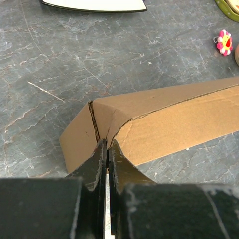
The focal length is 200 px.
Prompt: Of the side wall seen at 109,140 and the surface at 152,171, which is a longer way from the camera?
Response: The surface at 152,171, it's more distant.

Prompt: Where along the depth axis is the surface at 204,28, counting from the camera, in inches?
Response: Roughly 21.4 inches.

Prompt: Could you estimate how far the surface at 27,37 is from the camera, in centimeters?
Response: It's about 32.6 centimeters away.

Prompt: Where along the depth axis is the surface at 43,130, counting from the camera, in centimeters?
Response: Roughly 30.7 centimeters from the viewpoint.

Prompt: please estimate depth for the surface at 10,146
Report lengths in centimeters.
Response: It's roughly 28.2 centimeters from the lens.

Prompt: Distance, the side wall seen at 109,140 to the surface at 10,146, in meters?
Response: Best guess: 0.211 meters.

